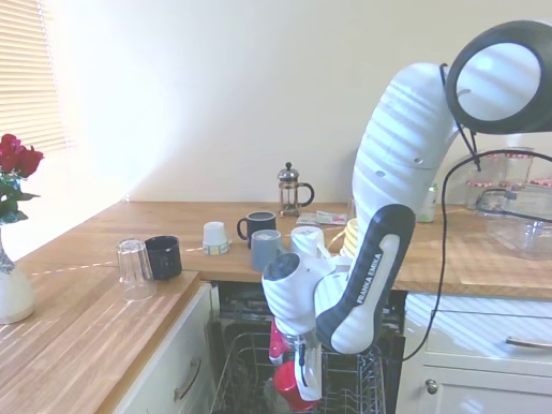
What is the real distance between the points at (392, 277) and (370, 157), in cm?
17.3
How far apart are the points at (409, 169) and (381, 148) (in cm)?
4.8
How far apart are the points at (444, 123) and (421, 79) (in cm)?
6.1
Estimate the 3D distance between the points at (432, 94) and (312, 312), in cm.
39.4
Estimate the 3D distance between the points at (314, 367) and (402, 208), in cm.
36.4
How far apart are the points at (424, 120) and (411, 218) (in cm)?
12.6
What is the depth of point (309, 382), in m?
0.76
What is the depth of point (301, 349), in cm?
78.4
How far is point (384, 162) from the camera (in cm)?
57.4
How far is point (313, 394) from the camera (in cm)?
77.3
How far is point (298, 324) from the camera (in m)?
0.76
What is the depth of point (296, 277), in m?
0.71
